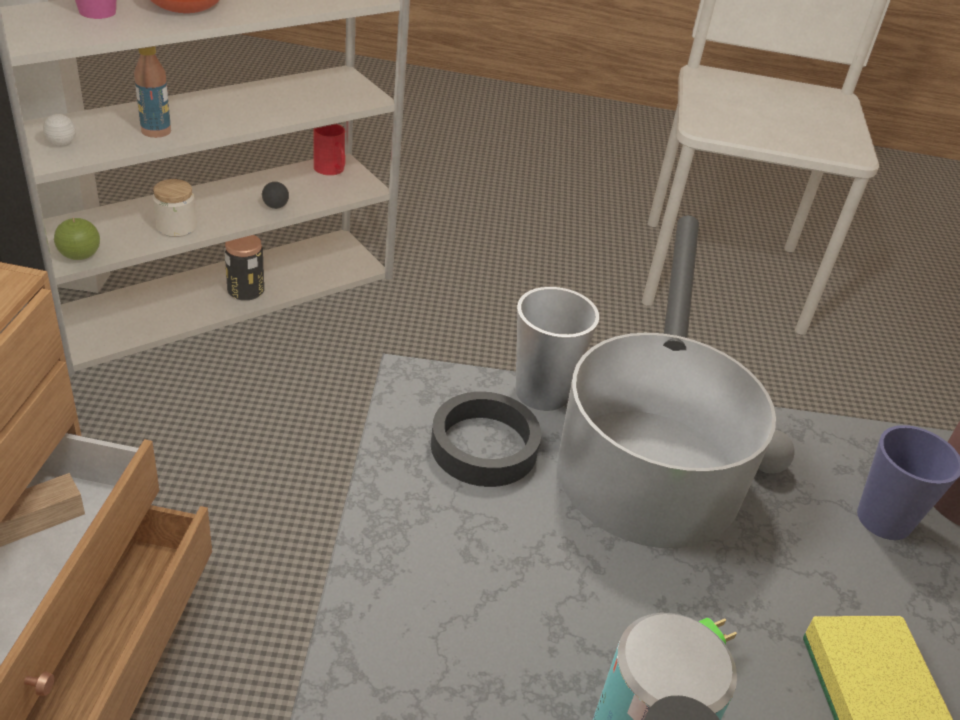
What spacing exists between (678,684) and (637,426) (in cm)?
35.7

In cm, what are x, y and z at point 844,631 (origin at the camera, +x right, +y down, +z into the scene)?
(27.2, 20.3, 73.5)

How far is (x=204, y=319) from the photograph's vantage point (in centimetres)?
217.8

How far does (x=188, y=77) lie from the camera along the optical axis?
312.1cm

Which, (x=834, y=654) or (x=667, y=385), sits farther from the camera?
(x=667, y=385)

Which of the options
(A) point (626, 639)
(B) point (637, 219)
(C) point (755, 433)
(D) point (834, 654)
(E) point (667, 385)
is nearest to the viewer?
(A) point (626, 639)

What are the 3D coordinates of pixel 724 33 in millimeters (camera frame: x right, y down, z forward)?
(591, -789, 2378)

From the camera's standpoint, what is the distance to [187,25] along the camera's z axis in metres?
1.772

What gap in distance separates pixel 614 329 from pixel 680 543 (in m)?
1.552

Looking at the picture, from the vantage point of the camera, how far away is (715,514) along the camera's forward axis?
0.799 m

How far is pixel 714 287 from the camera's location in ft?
8.281

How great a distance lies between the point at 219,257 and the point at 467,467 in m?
1.711

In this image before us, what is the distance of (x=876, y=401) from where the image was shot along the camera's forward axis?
2.237m

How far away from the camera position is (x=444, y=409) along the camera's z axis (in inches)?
34.63

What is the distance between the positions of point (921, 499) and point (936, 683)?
0.146 meters

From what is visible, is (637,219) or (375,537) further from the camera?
(637,219)

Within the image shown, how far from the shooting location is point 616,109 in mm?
3281
